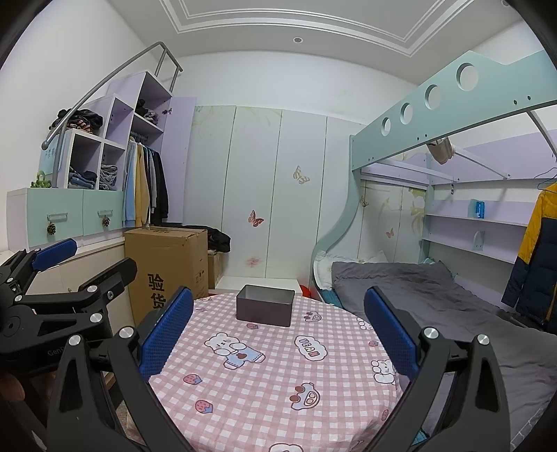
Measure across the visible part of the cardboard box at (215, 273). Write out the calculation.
Real size: about 24.1 cm
Edge pixels: (215, 253), (215, 287)
Apparent size = 287 - 253 = 34 px
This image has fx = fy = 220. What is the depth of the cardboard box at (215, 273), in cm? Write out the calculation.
Distance = focal length * real size / apparent size = 220 * 24.1 / 34 = 155.9 cm
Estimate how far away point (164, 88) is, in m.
1.32
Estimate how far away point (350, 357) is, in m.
0.37
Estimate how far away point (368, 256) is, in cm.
179.0
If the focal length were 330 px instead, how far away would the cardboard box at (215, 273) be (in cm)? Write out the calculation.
Distance = focal length * real size / apparent size = 330 * 24.1 / 34 = 233.9 cm
